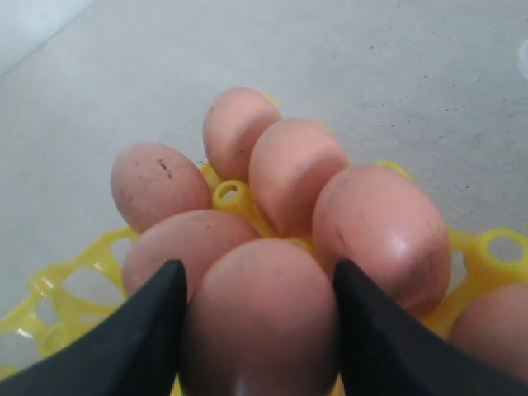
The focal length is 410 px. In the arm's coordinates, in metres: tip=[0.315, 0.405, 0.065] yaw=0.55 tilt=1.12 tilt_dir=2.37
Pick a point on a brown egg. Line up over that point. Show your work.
Brown egg: pixel (260, 318)
Where the gripper would land: (260, 288)
Gap right in the picture ≈ 0.010 m
Gap up in the picture ≈ -0.019 m
Picture right, in the arm's axes = (cos(yaw), sin(yaw)) = (cos(0.55), sin(0.55)) = (0.853, 0.523)
Picture up, in the arm's axes = (-sin(yaw), cos(yaw)) = (-0.523, 0.853)
Move = gap right * picture right + gap up * picture up = 0.010 * (0.853, 0.523) + (-0.019) * (-0.523, 0.853) = (0.018, -0.011) m
Goal = tip + move = (0.315, 0.405) + (0.018, -0.011) = (0.333, 0.394) m
Distance to move = sqrt(0.018^2 + (-0.011)^2) = 0.021 m
Already lined up (within 0.02 m)? 0.021 >= 0.02, so no
